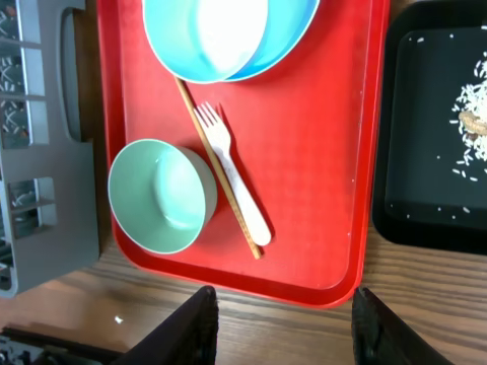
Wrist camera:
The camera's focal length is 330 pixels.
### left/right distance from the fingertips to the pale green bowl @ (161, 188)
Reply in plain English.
Lining my fingers up with the pale green bowl @ (161, 188) takes a sideways move of 0.144 m left.

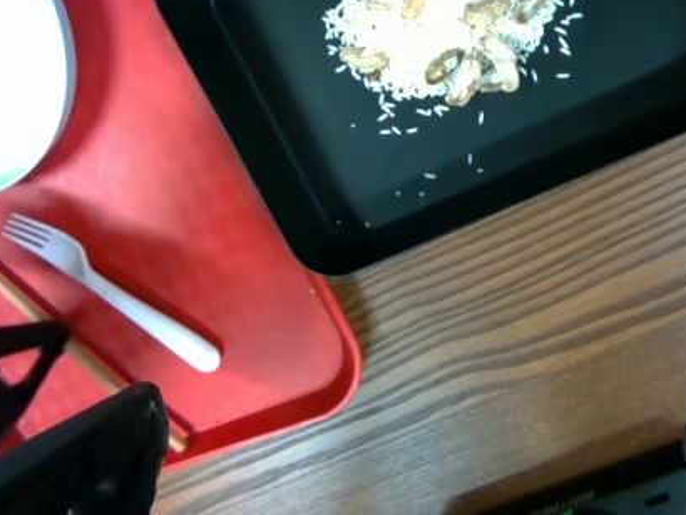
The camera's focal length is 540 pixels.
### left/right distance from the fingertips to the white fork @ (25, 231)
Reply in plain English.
Lining my fingers up with the white fork @ (25, 231) takes a sideways move of 0.262 m left.

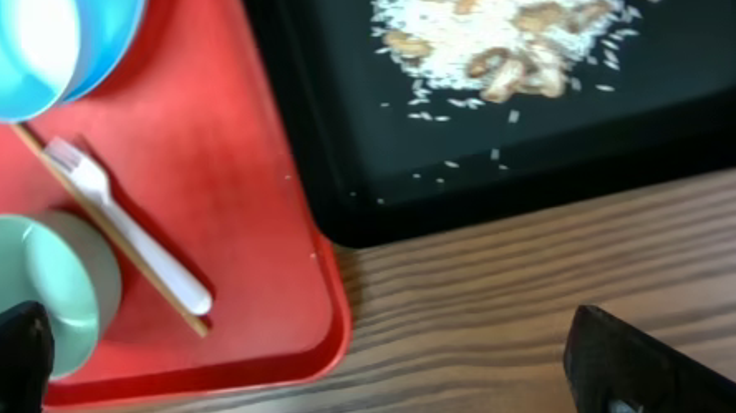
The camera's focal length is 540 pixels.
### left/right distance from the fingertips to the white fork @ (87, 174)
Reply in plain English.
Lining my fingers up with the white fork @ (87, 174) takes a sideways move of 0.157 m left.

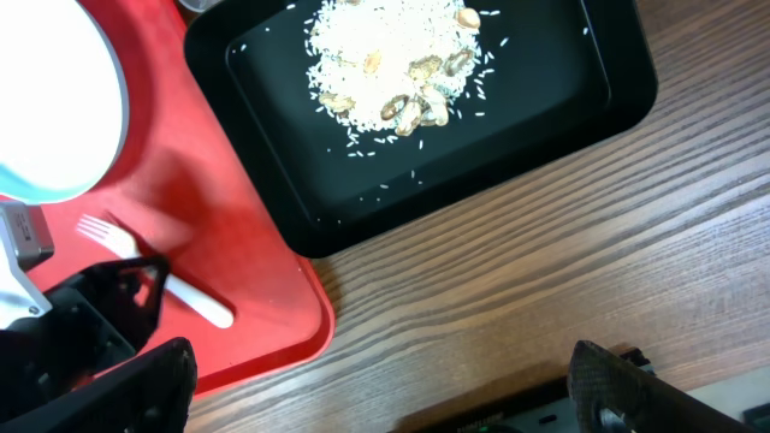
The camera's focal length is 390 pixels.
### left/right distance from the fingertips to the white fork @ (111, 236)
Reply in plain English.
Lining my fingers up with the white fork @ (111, 236) takes a sideways move of 0.244 m left.

